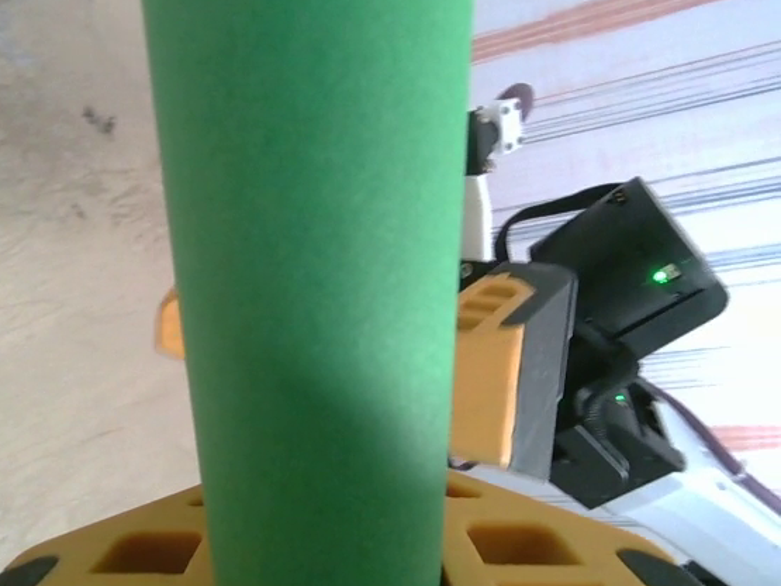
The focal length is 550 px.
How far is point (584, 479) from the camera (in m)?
0.276
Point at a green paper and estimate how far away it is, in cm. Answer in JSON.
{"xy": [310, 73], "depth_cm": 3.8}
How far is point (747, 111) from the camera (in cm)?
57.9
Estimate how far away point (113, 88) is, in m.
0.397
